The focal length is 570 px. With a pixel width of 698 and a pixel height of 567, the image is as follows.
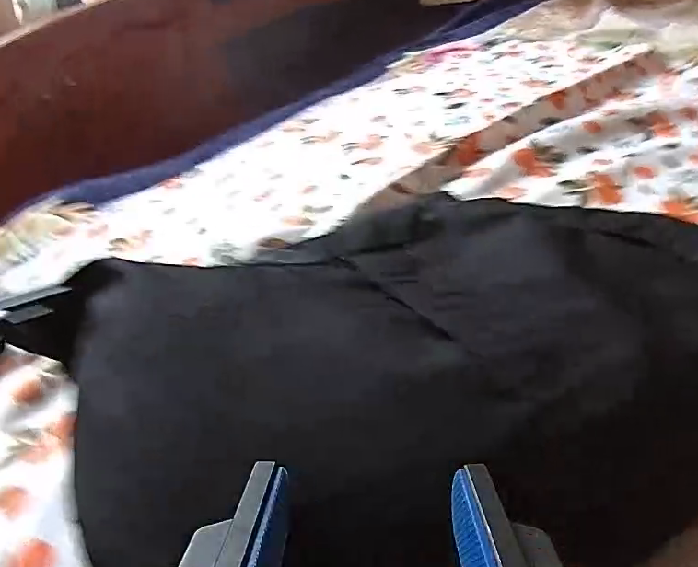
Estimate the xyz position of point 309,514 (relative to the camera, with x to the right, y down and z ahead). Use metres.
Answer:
(-0.010, 0.057, 0.134)

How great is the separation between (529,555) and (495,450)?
0.061m

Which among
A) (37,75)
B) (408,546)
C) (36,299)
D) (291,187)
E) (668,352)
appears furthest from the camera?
(37,75)

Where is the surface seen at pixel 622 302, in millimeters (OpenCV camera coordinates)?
(95, 5, 186)

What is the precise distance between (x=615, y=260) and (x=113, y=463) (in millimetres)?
195

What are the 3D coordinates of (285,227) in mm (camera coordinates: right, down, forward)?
(-49, -43, 441)

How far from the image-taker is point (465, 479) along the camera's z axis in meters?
0.106

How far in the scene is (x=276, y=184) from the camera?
1.703ft

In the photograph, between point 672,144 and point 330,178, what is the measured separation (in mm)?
315

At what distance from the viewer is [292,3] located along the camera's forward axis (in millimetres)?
1324

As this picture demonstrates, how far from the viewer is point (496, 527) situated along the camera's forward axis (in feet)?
0.294

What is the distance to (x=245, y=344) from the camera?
18.4 centimetres

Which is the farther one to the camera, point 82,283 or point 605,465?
point 82,283

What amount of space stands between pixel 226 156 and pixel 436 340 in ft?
1.608

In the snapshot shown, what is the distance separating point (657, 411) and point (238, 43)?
128.7 cm

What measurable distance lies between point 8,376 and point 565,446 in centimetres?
32.4

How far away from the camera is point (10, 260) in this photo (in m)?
0.486

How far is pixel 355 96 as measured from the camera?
2.336 feet

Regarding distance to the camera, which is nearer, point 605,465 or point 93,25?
point 605,465

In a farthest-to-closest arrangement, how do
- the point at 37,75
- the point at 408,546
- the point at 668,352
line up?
1. the point at 37,75
2. the point at 668,352
3. the point at 408,546

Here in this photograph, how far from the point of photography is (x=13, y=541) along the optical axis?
20.2cm

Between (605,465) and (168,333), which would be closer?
(605,465)

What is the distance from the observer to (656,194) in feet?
1.288
